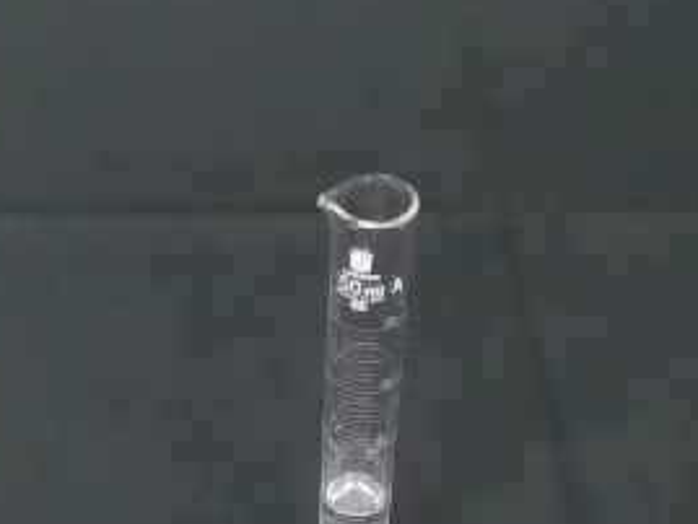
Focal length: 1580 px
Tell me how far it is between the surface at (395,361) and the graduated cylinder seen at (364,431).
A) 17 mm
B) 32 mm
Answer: B
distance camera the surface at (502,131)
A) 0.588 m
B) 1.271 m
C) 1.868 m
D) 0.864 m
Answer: D
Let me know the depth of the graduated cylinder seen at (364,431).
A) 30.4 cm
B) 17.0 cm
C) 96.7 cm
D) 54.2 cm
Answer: D
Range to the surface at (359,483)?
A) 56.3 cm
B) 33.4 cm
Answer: A
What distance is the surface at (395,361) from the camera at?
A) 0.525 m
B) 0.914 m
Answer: A
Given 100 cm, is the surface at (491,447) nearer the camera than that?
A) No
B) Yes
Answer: B
